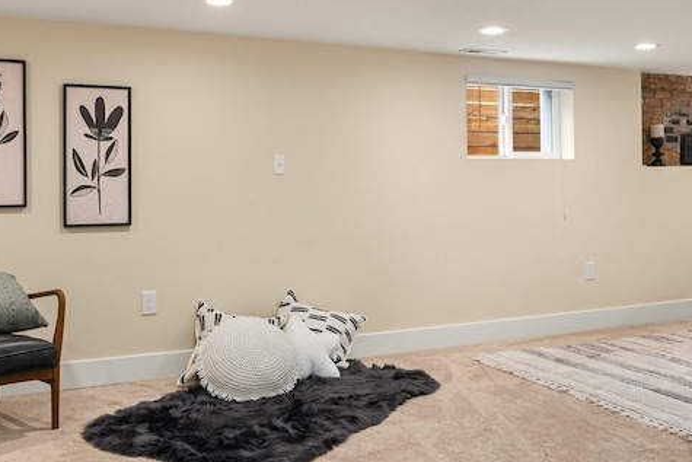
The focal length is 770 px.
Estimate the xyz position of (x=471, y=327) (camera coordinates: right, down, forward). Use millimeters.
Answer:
(882, 679, 5458)

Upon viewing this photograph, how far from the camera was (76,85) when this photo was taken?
4211 mm

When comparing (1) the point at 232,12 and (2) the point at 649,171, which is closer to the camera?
(1) the point at 232,12

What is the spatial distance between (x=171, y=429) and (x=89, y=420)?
479mm

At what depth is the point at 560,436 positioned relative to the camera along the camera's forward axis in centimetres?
328

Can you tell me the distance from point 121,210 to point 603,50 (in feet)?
11.0

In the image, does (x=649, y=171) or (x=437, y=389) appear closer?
(x=437, y=389)

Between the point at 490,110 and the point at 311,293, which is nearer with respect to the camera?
the point at 311,293

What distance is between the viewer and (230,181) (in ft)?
15.3

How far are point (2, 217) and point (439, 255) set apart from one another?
281 cm

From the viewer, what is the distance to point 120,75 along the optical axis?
4338mm

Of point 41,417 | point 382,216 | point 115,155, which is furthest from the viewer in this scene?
point 382,216

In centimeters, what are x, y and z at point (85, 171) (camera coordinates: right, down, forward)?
(-144, -33, 424)

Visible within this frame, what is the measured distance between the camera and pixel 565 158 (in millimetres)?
5923

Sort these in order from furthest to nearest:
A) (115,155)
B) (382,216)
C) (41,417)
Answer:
1. (382,216)
2. (115,155)
3. (41,417)

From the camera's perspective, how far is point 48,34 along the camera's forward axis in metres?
4.15

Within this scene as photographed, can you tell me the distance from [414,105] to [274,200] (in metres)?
1.21

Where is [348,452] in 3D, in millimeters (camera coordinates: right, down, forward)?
(12, 896, 3096)

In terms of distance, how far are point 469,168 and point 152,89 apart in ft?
7.48

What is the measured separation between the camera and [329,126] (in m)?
4.97

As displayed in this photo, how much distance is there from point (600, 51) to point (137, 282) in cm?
344

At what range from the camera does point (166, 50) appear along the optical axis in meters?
4.46

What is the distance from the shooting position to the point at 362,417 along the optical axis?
11.6 feet
